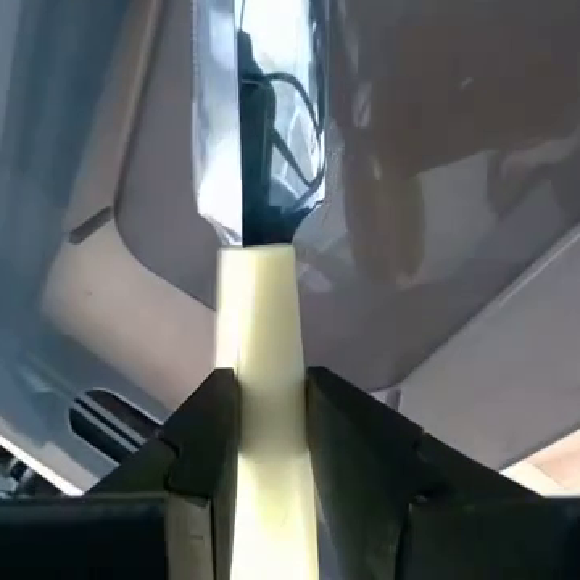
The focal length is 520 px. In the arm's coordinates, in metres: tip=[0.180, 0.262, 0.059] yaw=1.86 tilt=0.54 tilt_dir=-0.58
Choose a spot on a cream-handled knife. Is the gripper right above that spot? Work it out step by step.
Cream-handled knife: at (256, 324)
Spot straight below the gripper: (345, 231)
Gap right in the picture ≈ -0.003 m
Gap up in the picture ≈ 0.019 m (as if seen from straight overhead; perspective puts the point's pixel below the landing spot)
Picture right, in the arm's axes = (cos(yaw), sin(yaw)) = (cos(1.86), sin(1.86)) = (-0.285, 0.958)
Picture up, in the arm's axes = (-sin(yaw), cos(yaw)) = (-0.958, -0.285)
Move = gap right · picture right + gap up · picture up = -0.003 · (-0.285, 0.958) + 0.019 · (-0.958, -0.285) = (-0.017, -0.008) m
Goal = tip + move = (0.180, 0.262) + (-0.017, -0.008) = (0.163, 0.254) m
Distance to move = √((-0.017)² + (-0.008)²) = 0.019 m
Lined up (within 0.02 m)? 0.019 < 0.02, so yes
